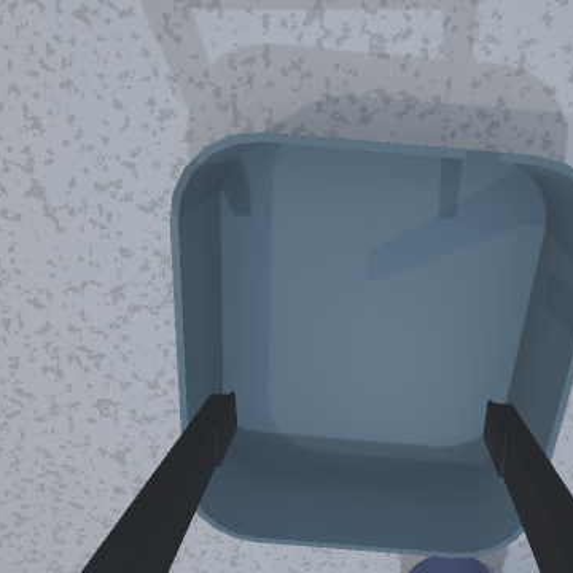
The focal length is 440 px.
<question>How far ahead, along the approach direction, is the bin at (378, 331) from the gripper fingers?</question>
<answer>10.2 cm forward.</answer>
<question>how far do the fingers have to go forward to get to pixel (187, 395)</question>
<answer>4.4 cm more.</answer>
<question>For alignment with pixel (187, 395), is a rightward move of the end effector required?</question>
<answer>no</answer>
